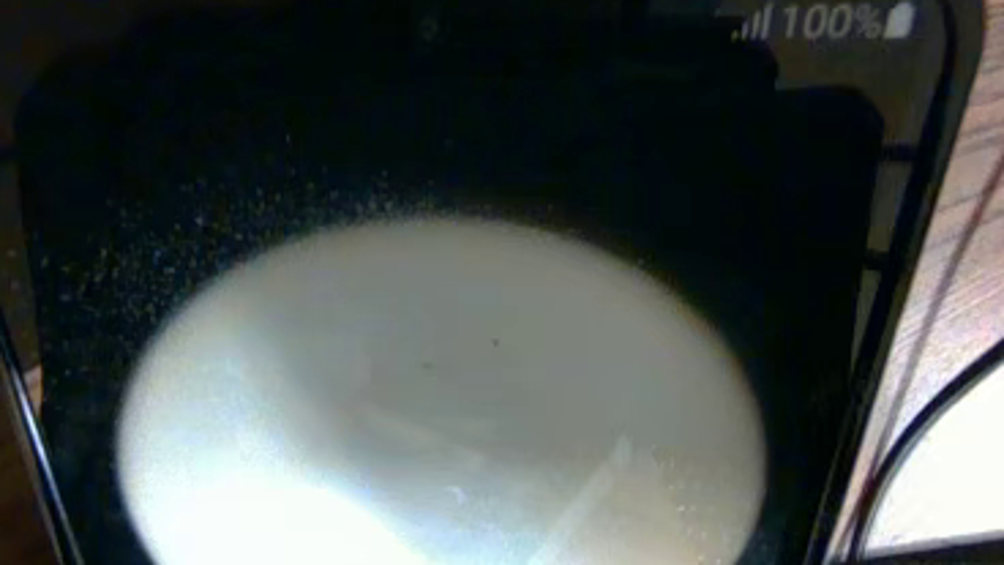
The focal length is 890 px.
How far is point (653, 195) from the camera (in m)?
0.068
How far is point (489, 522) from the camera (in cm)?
8.3
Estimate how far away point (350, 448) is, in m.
0.079
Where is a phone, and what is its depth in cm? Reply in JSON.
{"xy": [437, 197], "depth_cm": 6.7}
